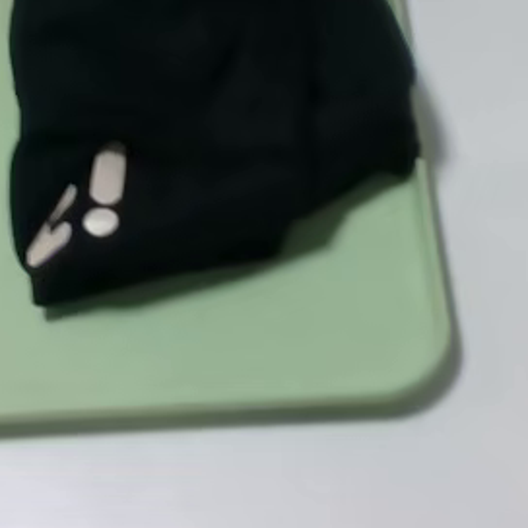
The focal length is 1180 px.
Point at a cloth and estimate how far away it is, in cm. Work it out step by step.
Pixel: (208, 33)
Endpoints: (23, 110), (395, 21)
Span in the image = sqrt((395 - 23)**2 + (110 - 21)**2) = 382 px
True span ~ 18.0 cm
Depth = focal length * true span / span in the image = 1180 * 18.0 / 382 = 55.6 cm
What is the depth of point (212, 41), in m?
0.564
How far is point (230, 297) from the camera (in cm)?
51.7
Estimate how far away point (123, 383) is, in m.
0.495
